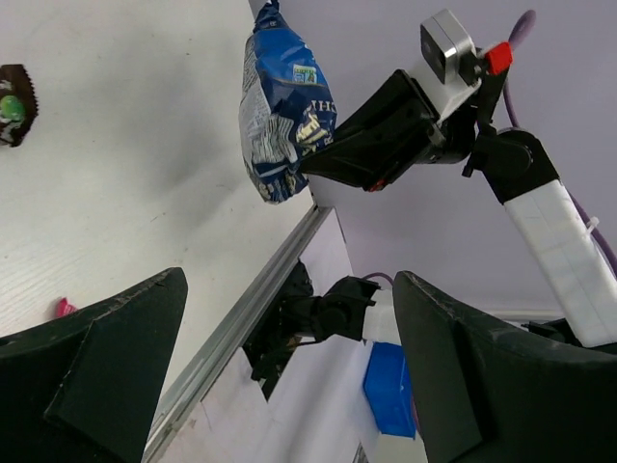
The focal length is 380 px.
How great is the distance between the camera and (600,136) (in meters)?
0.557

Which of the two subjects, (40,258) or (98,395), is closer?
(98,395)

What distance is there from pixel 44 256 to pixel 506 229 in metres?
0.709

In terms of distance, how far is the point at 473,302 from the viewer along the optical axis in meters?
0.807

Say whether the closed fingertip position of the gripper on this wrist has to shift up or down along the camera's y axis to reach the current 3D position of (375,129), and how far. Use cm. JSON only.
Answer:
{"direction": "up", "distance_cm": 11.1}

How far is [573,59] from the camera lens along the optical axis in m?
0.520

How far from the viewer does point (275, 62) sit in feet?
1.030

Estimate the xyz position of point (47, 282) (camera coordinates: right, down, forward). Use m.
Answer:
(-0.200, 0.037, 0.295)

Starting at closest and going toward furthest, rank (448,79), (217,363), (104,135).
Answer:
(448,79) → (104,135) → (217,363)

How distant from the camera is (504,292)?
76.9cm

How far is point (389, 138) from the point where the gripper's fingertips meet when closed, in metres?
0.232

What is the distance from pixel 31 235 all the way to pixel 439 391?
310 mm

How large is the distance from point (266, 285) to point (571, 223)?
0.380 meters

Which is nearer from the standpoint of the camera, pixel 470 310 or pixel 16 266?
pixel 470 310

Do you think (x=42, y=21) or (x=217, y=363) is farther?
(x=217, y=363)

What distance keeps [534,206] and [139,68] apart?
16.83 inches

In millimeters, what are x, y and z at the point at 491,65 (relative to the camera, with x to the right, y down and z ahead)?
(154, -137, 303)

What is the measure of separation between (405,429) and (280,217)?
2.119ft

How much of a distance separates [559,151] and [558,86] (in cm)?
10.1

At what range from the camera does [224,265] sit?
0.486 metres

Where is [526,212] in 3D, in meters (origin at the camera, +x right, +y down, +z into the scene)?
(0.229, -0.023, 0.382)

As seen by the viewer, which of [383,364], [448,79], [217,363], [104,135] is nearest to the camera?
[448,79]

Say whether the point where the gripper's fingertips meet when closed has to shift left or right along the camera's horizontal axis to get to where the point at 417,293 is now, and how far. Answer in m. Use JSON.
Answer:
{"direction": "right", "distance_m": 0.041}

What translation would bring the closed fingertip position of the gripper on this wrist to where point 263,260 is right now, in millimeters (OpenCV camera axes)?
(-51, 22, 418)

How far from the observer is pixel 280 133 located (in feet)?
1.012

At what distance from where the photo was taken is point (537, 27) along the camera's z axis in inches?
20.27

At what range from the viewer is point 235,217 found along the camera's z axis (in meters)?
0.514
